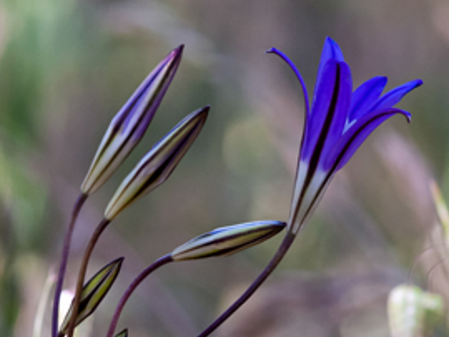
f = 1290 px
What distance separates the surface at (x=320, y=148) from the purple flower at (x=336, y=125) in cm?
Approximately 0.4 cm.
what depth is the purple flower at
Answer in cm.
Approximately 20.1 cm.
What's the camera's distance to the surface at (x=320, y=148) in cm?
Approximately 20.2 cm.
